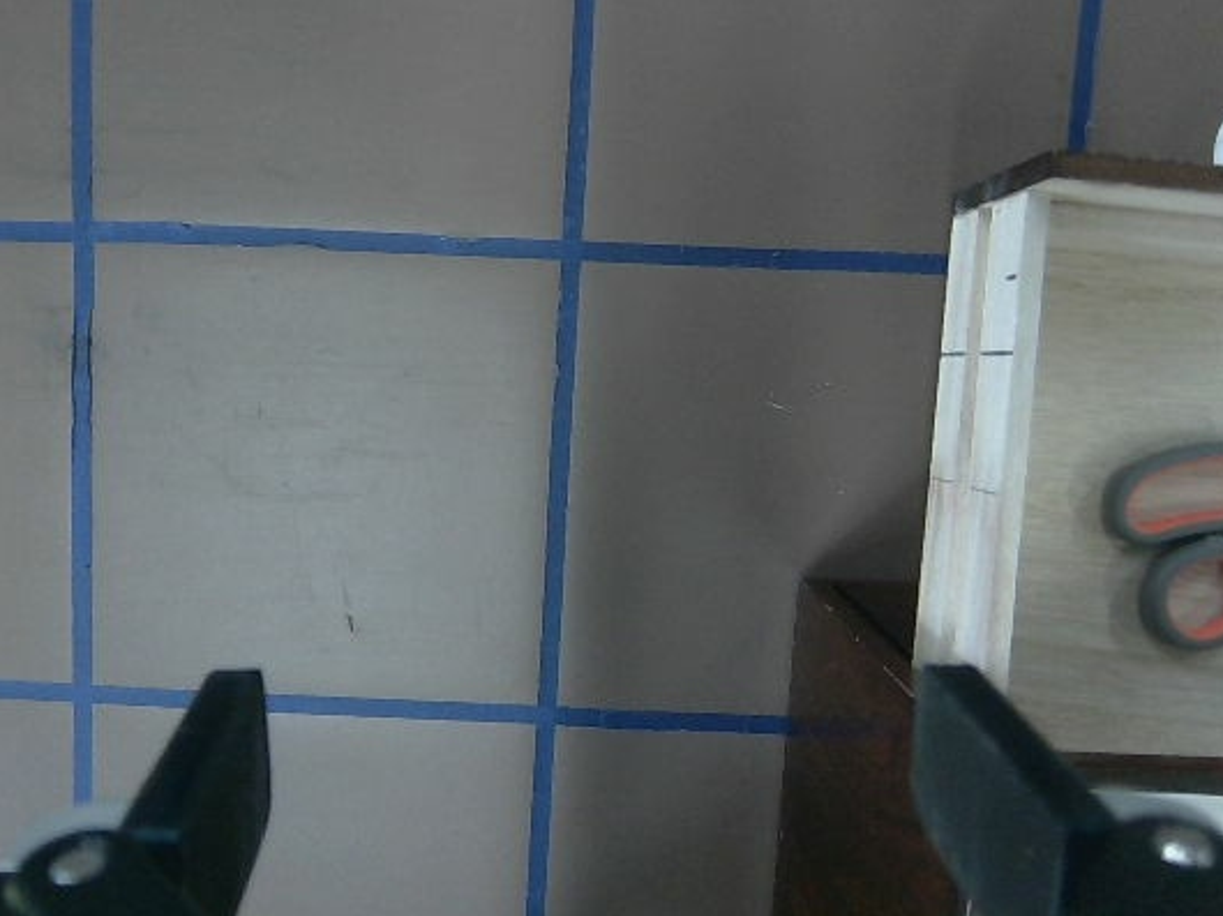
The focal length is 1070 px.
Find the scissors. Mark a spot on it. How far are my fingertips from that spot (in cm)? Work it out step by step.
Where the fingertips would meet: at (584, 769), depth ≈ 16.0 cm
Scissors: at (1171, 504), depth ≈ 41.3 cm
Ahead = object depth - fingertip depth = 41.3 - 16.0 = 25.3 cm
Right of the fingertips ≈ 24.6 cm
Down from the fingertips ≈ -1.1 cm
Total distance = √(ahead² + right² + down²) = √(25.3² + 24.6² + (-1.1)²) = 35.3 cm
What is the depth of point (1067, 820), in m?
0.112
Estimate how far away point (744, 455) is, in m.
0.534
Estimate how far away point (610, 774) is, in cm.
54.8
